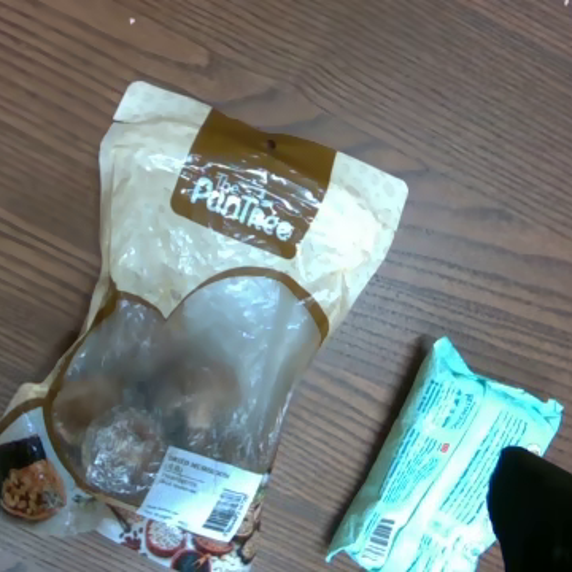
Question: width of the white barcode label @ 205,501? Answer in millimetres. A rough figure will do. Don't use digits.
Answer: forty-seven millimetres

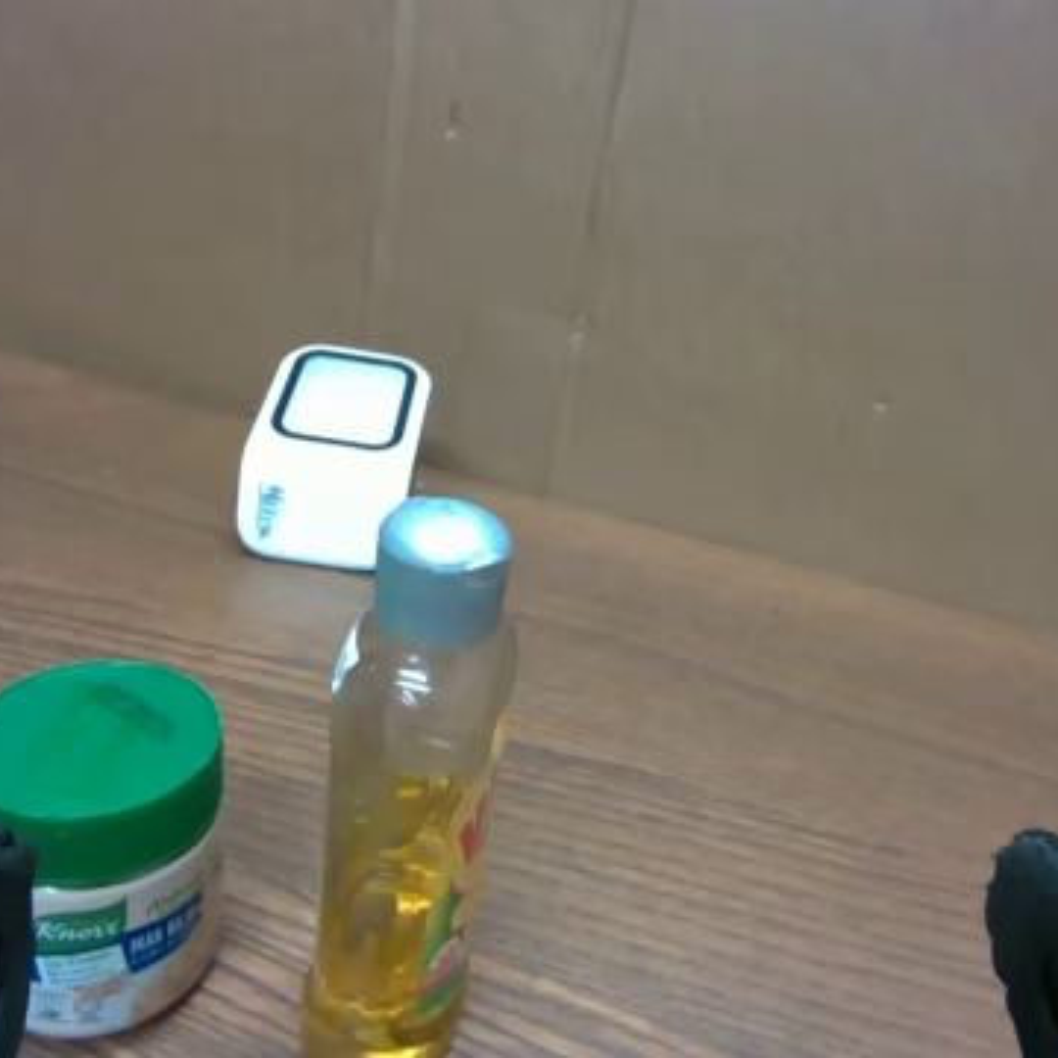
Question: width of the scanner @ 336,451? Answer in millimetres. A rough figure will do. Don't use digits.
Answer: ninety-one millimetres

